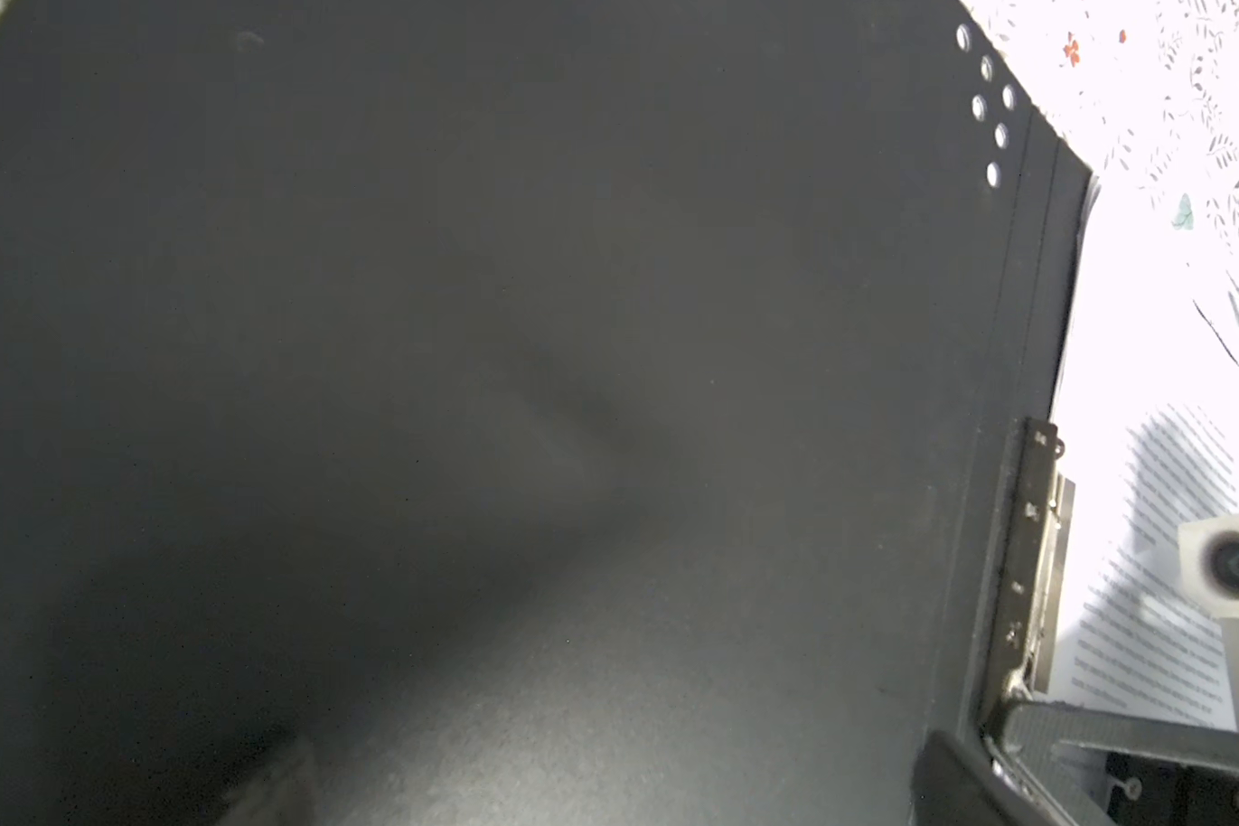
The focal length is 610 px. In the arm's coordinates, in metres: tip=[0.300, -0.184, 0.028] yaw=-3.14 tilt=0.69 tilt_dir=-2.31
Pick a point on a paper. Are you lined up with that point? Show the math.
Paper: pixel (1162, 419)
Spot straight below the gripper: (540, 710)
Error right in the image: about 0.308 m
Error up in the image: about 0.057 m
Image right, in the arm's axes = (cos(yaw), sin(yaw)) = (cos(-3.14), sin(-3.14)) = (-1.000, -0.002)
Image up, in the arm's axes = (-sin(yaw), cos(yaw)) = (0.002, -1.000)
Move = error right * image right + error up * image up = 0.308 * (-1.000, -0.002) + 0.057 * (0.002, -1.000) = (-0.308, -0.058) m
Goal = tip + move = (0.300, -0.184) + (-0.308, -0.058) = (-0.008, -0.242) m
Distance to move = sqrt((-0.308)^2 + (-0.058)^2) = 0.313 m
Lined up (within 0.02 m)? 0.313 >= 0.02, so no
